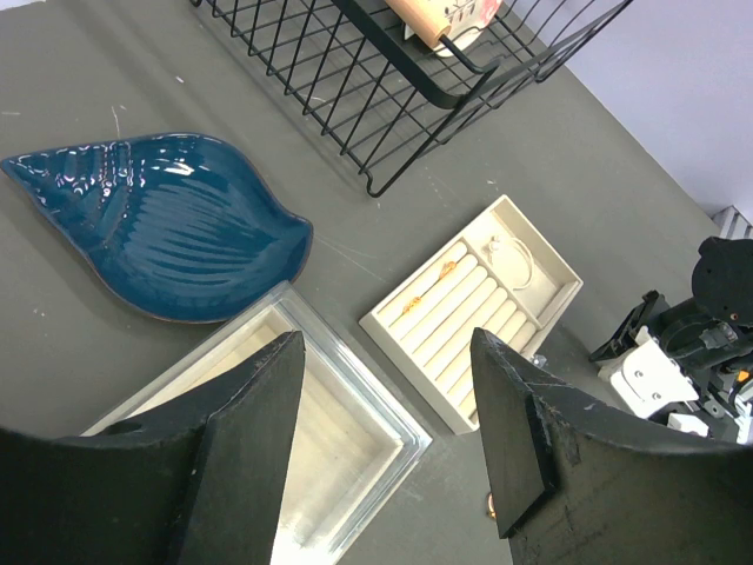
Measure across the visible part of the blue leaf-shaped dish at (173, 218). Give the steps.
Physical size ≈ 14.4 cm
Edge pixels: (96, 270), (225, 143)
Apparent size = √((225 − 96)² + (270 − 143)²) = 181 px
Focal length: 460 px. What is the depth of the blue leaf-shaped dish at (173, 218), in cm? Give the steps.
Depth = focal length × physical size / apparent size = 460 × 14.4 / 181 = 36.6 cm
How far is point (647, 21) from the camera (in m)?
0.678
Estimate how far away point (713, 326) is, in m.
0.353
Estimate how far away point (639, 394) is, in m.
0.337
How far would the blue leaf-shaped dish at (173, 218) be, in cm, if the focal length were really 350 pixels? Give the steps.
Depth = focal length × physical size / apparent size = 350 × 14.4 / 181 = 27.8 cm
